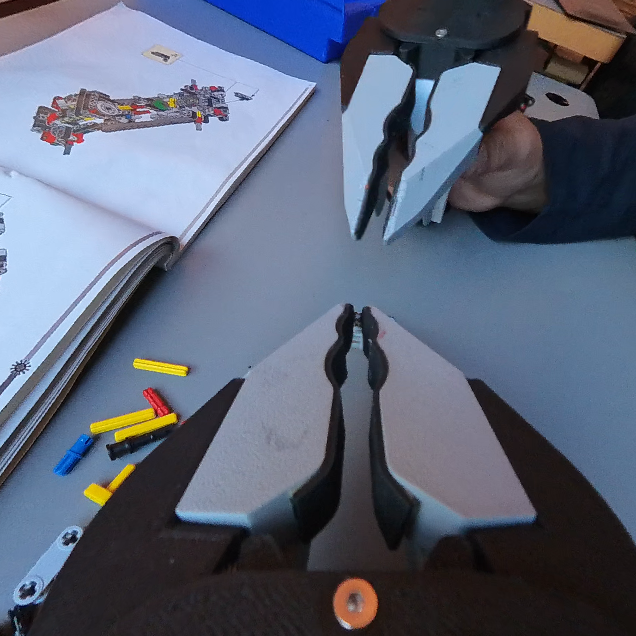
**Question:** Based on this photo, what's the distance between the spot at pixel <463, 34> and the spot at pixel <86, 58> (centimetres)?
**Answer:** Somewhere around 29.8 cm.

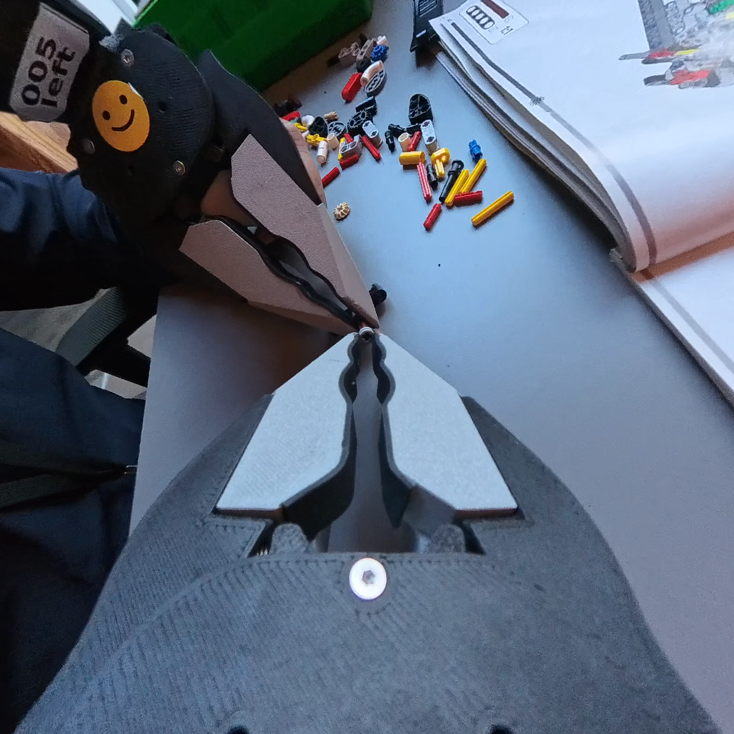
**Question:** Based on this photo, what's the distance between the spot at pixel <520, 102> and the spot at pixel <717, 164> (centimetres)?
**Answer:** Somewhere around 9.1 cm.

